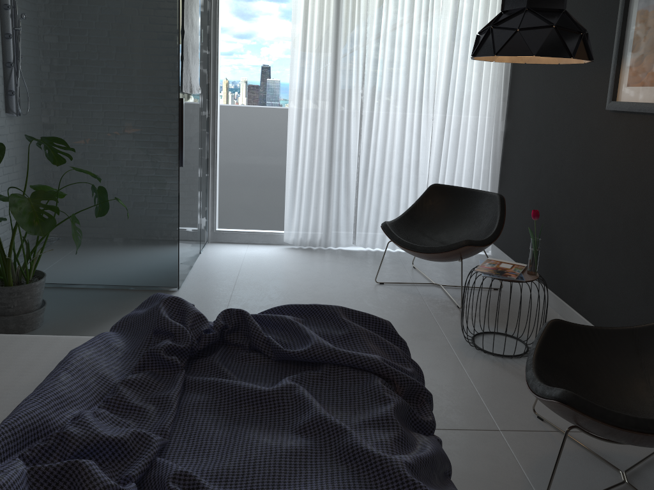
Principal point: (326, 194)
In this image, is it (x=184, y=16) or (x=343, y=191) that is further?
(x=343, y=191)

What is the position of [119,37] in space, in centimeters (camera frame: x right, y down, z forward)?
(-127, -96, 346)

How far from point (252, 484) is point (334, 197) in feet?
12.2

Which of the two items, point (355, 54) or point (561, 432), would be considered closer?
point (561, 432)

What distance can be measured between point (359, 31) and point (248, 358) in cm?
344

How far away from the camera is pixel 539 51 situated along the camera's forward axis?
2617 mm

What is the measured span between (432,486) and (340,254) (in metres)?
3.49

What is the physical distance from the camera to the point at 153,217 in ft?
12.1

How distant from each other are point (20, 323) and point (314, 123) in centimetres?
261

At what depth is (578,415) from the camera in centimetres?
176

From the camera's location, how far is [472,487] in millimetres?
2012

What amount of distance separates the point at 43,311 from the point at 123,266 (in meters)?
0.67

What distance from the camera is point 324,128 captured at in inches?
187

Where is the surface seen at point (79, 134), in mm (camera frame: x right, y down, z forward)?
(-1559, -381, 3554)

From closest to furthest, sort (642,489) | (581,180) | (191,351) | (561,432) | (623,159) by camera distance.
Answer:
1. (191,351)
2. (642,489)
3. (561,432)
4. (623,159)
5. (581,180)

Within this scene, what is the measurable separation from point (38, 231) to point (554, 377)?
2.32m

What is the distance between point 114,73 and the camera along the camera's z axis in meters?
3.49

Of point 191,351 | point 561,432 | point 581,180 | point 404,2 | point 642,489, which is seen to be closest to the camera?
point 191,351

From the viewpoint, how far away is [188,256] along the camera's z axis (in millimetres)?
4083

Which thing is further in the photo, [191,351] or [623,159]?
[623,159]

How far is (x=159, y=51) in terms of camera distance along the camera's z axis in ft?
11.4

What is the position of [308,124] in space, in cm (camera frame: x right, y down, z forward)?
(-16, -59, 475)

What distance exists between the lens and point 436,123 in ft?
15.8
